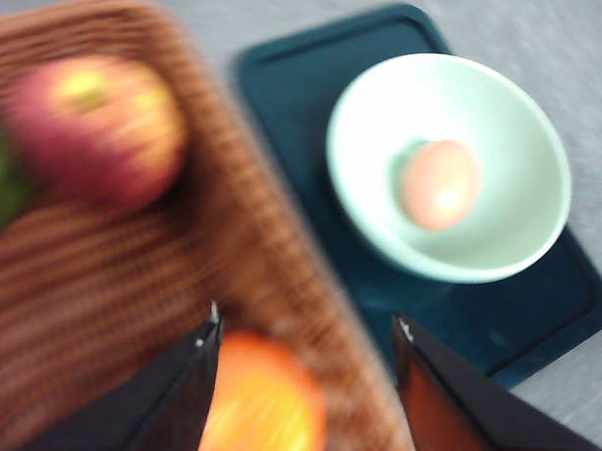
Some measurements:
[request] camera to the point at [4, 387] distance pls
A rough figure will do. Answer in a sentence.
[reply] Measured from the camera, the point at [4, 387] is 22 cm away.
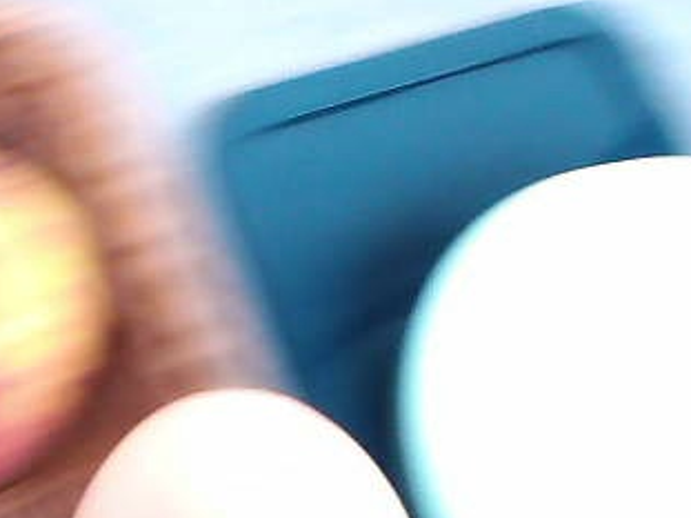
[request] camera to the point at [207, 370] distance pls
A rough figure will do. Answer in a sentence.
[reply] Measured from the camera, the point at [207, 370] is 22 cm away.
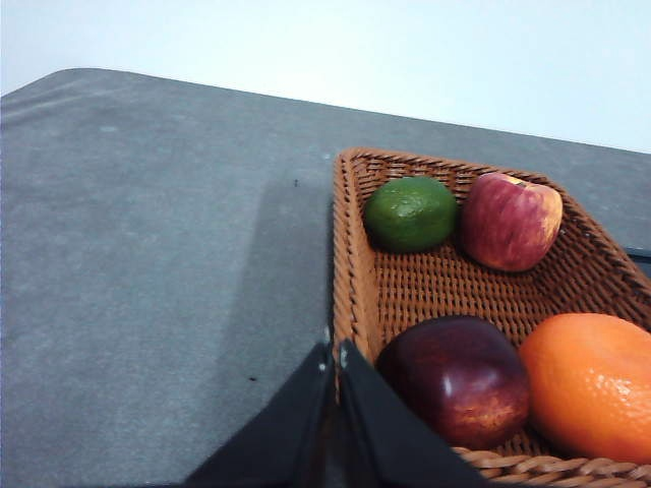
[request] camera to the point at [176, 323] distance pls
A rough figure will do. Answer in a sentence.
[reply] Measured from the camera, the point at [176, 323] is 28 cm away.
